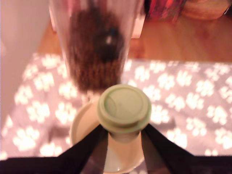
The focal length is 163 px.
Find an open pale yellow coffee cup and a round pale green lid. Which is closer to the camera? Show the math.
Open pale yellow coffee cup: pixel (82, 125), depth ≈ 18.6 cm
Round pale green lid: pixel (124, 107), depth ≈ 10.0 cm
Depths: 10.0 < 18.6
Closer to the camera: round pale green lid
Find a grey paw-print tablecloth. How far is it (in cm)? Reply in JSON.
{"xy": [188, 98], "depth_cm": 29.6}
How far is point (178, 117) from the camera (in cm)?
26.8
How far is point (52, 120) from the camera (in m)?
0.246
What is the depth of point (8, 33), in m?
0.401
